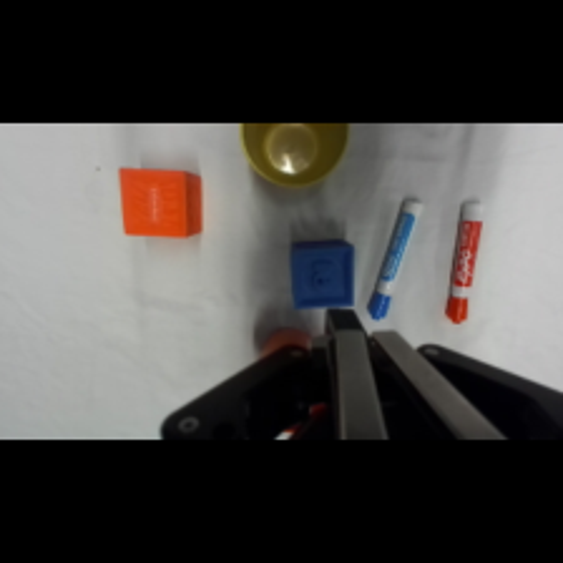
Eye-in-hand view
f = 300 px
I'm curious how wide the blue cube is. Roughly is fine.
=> ~2 inches
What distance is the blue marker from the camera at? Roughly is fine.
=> ~12 inches
